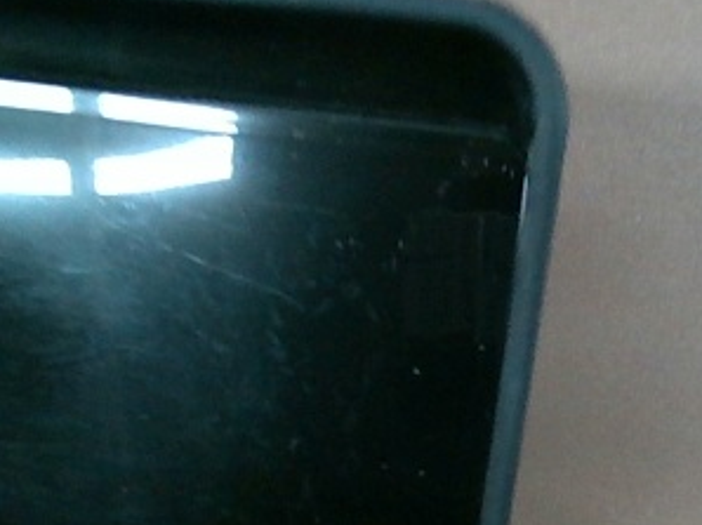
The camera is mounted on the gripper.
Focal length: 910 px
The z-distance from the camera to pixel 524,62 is 0.200 metres.
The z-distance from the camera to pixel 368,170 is 0.219 metres.
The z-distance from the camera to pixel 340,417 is 0.225 metres.
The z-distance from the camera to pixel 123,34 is 0.225 metres.
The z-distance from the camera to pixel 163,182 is 0.232 metres.
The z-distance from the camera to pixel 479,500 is 0.217 metres.
